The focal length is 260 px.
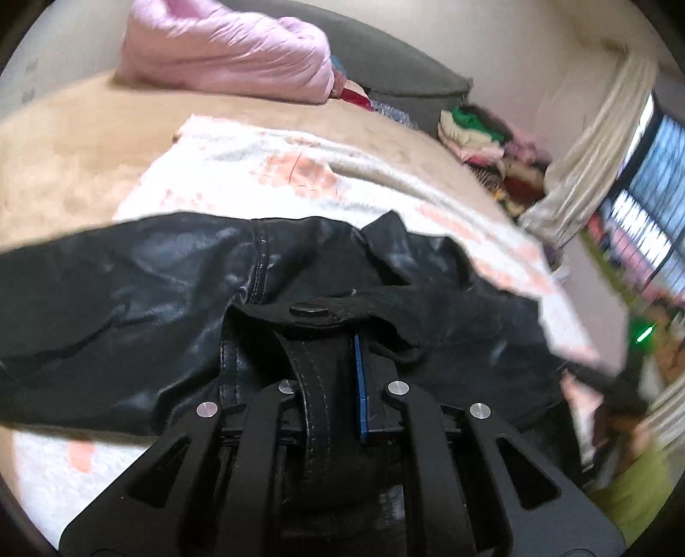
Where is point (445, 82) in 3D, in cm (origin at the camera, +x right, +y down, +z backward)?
(77.4, -143.8, -149.1)

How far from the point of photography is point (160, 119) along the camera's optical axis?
14.33 inches

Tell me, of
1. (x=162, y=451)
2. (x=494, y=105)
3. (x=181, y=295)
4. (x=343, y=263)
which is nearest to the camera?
(x=162, y=451)

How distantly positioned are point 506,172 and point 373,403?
1.903 meters

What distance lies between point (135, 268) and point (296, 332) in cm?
13.6

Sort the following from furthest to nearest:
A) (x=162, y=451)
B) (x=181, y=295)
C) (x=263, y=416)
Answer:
(x=181, y=295)
(x=263, y=416)
(x=162, y=451)

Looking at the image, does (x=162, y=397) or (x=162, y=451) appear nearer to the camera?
(x=162, y=451)

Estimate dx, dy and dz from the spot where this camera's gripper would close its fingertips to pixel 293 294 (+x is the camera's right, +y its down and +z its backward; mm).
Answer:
(-37, -19, -67)

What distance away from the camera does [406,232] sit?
31.5cm

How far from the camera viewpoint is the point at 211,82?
0.563 metres

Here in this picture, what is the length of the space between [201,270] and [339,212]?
21.8 cm

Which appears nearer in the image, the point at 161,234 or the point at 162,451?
the point at 162,451

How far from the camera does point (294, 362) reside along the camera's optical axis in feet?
0.304

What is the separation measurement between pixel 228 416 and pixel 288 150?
37.6 centimetres

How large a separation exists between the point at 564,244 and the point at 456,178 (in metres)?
1.395

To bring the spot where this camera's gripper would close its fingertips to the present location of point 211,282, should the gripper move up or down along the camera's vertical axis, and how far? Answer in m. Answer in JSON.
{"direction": "up", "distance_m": 0.029}

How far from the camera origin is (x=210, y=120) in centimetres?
39.3

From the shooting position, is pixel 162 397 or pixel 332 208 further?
pixel 332 208

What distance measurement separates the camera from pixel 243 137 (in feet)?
1.168

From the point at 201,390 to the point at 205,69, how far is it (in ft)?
2.788

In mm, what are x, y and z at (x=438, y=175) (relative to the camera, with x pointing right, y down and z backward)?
(336, -345, -836)

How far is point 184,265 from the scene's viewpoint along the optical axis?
0.165 metres

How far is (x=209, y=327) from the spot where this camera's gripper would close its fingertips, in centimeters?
8.0

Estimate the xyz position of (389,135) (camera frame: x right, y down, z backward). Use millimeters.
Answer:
(198, -577, -986)

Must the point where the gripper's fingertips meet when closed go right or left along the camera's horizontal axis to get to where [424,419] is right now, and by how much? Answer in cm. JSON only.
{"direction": "right", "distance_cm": 2.2}

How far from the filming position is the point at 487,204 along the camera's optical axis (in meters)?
0.884

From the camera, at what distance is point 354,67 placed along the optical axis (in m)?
1.410
